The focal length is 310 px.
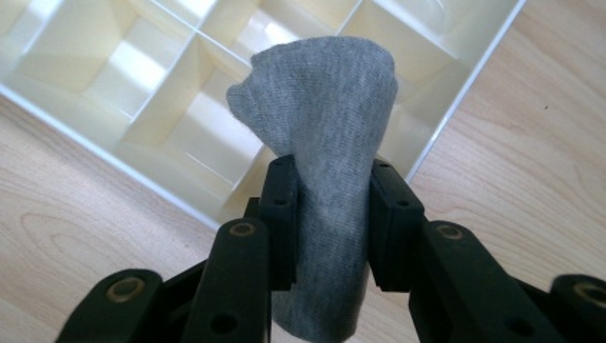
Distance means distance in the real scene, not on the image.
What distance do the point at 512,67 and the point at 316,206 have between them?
20.2cm

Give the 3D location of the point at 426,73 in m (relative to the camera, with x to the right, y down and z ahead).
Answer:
(0.072, -0.057, 0.179)

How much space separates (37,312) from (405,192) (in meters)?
0.23

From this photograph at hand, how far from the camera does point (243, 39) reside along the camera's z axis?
0.19 metres

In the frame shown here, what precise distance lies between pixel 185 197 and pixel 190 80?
0.08m

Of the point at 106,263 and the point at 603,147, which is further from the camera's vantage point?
the point at 603,147

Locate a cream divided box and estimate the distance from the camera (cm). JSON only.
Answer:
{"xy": [86, 79], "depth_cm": 18.2}

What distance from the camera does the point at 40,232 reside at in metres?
0.19

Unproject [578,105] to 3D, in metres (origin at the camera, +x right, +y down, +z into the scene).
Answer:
(0.190, -0.046, 0.212)

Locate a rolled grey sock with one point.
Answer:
[325, 135]

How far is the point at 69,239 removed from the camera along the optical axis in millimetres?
189

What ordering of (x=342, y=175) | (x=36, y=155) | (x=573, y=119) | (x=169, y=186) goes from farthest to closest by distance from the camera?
(x=573, y=119), (x=36, y=155), (x=169, y=186), (x=342, y=175)

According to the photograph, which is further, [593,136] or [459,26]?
[593,136]

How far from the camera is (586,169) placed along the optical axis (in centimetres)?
21.2

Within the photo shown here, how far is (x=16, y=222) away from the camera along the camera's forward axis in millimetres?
187

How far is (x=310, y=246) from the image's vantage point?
0.09 m

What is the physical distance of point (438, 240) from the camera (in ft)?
0.22

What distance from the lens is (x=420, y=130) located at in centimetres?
14.1

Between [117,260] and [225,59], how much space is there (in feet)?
0.46
